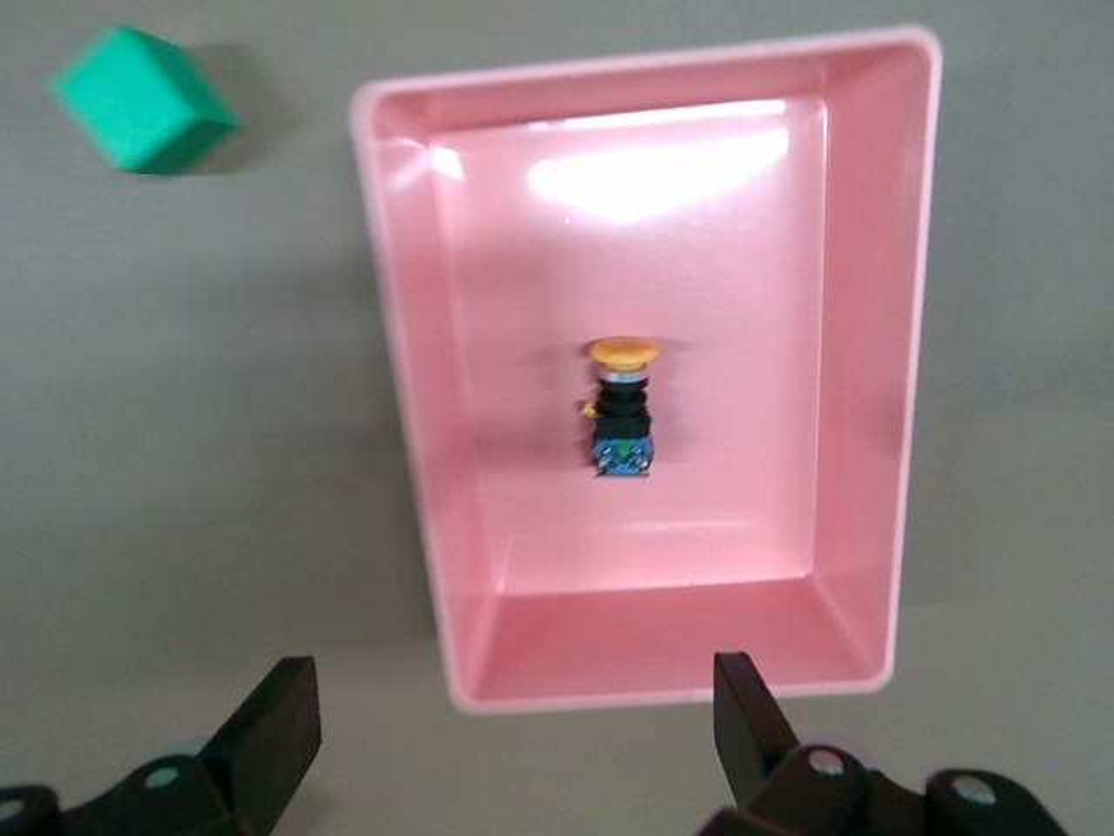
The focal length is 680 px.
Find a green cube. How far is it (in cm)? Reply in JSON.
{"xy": [136, 94], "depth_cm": 32.7}
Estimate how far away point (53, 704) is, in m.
0.506
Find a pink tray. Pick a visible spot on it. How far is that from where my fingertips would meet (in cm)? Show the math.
Where the fingertips would meet: at (516, 666), depth: about 16.4 cm
Pink tray: at (721, 204), depth: about 37.8 cm
Forward = object depth - fingertip depth = 37.8 - 16.4 = 21.4 cm
Right of the fingertips: about 10.1 cm
Down from the fingertips: about -18.1 cm
Total distance = sqrt(forward^2 + right^2 + down^2) = sqrt(21.4^2 + 10.1^2 + (-18.1)^2) = 29.8 cm
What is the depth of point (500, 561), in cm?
45.8
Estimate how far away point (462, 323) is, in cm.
40.8
